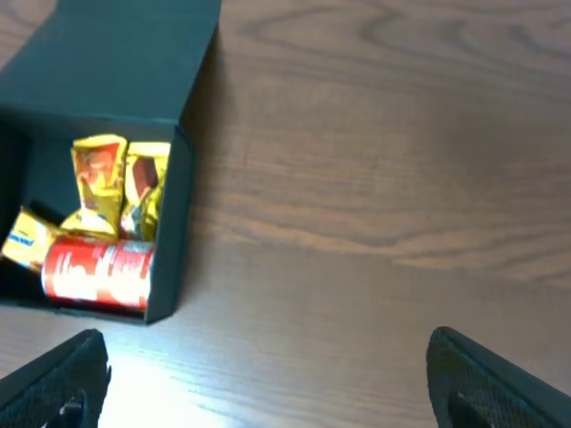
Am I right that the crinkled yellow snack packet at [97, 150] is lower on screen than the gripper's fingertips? No.
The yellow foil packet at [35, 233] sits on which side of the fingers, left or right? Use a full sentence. The yellow foil packet at [35, 233] lies to the gripper's left.
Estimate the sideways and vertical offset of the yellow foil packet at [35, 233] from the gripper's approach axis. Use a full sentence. To center the yellow foil packet at [35, 233] on the tool axis, the gripper moves 23.7 centimetres left and 11.5 centimetres down.
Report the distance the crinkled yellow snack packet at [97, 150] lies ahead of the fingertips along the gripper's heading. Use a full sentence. The approach-axis offset between the TCP and the crinkled yellow snack packet at [97, 150] is 32.2 centimetres.
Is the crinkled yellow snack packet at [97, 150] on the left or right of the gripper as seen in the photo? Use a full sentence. With respect to the fingers, the crinkled yellow snack packet at [97, 150] is located on the left.
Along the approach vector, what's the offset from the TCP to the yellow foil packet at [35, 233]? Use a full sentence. The yellow foil packet at [35, 233] lies ahead of the gripper tips, along the gripper axis, by 28.8 centimetres.
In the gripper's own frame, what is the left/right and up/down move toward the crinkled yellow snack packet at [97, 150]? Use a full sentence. In the tool frame, pointing the fingers straight at the crinkled yellow snack packet at [97, 150] calls for a shift of 17.1 centimetres left and 3.5 centimetres down.
